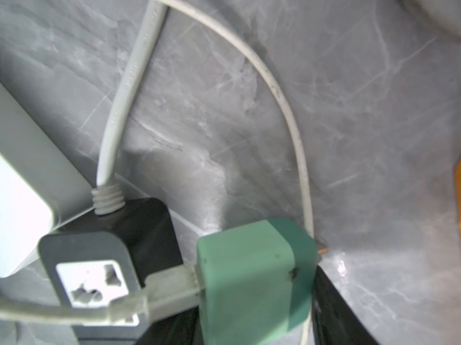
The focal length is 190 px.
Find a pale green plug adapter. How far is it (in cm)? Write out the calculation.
Location: (257, 260)
Opposite edges: (203, 284), (313, 279)
Span in pixels = sqrt((313 - 203)**2 + (284 - 279)**2) = 110 px
Physical span ~ 4.2 cm
Distance = focal length * physical span / span in pixels = 190 * 4.2 / 110 = 7.3 cm
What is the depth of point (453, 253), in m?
0.09
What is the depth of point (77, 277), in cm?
9.3
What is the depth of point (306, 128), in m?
0.09
